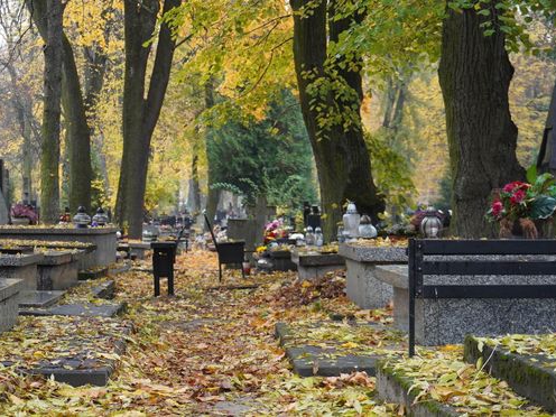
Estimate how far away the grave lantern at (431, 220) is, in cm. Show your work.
Opposite edges: (431, 206), (431, 238)
Actual span ≈ 36.6 cm
Apparent span = 238 - 206 = 32 px
Focal length ≈ 900 px
Distance = focal length * actual span / apparent span = 900 * 36.6 / 32 = 1029.4 cm
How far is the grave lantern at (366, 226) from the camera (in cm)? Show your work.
Opposite edges: (366, 215), (367, 238)
Actual span ≈ 32.7 cm
Apparent span = sqrt((367 - 366)^2 + (238 - 215)^2) = 23 px
Distance = focal length * actual span / apparent span = 900 * 32.7 / 23 = 1279.6 cm
